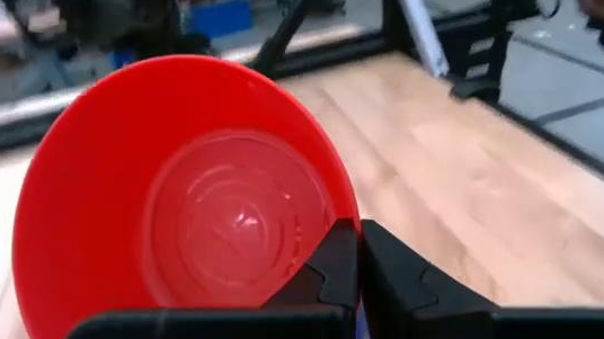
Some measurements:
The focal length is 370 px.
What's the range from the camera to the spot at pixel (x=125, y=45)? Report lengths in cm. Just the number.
48.1
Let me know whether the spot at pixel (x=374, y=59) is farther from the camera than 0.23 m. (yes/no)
yes
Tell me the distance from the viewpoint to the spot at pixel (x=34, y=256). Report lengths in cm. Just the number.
12.8
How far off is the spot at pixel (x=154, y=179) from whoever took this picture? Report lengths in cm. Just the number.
15.4
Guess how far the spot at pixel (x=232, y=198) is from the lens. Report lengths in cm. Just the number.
15.0
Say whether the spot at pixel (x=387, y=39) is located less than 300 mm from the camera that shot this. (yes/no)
no
